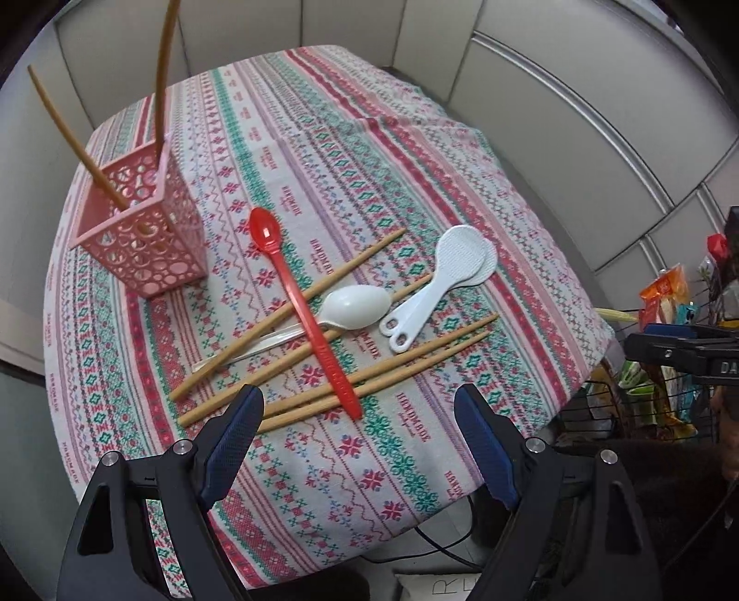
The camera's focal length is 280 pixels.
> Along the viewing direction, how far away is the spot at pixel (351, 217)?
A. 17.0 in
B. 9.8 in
B
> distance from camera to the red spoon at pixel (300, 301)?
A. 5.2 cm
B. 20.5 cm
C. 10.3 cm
B
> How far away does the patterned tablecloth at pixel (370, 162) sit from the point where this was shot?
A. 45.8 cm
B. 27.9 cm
B
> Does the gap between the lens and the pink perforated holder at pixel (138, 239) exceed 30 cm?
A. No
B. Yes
A
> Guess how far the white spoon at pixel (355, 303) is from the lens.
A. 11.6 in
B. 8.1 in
B
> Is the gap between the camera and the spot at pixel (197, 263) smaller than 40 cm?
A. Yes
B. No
A
